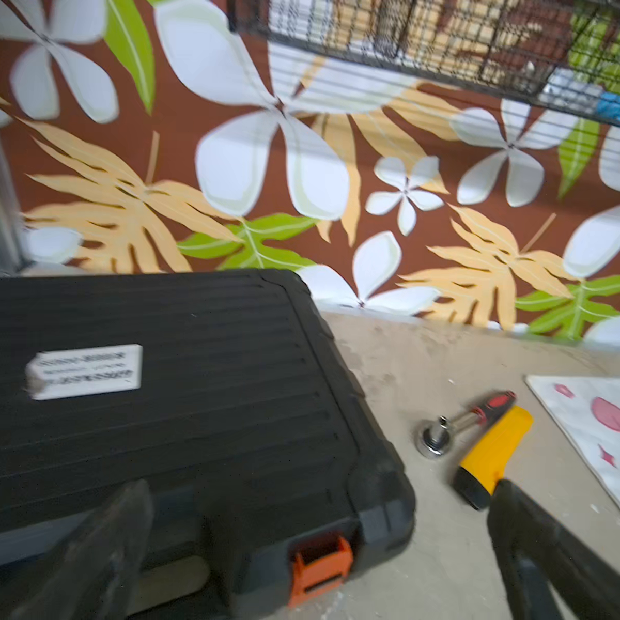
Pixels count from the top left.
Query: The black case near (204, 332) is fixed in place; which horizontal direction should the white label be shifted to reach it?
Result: right
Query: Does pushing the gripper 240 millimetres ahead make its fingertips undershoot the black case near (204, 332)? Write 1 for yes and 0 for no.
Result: 0
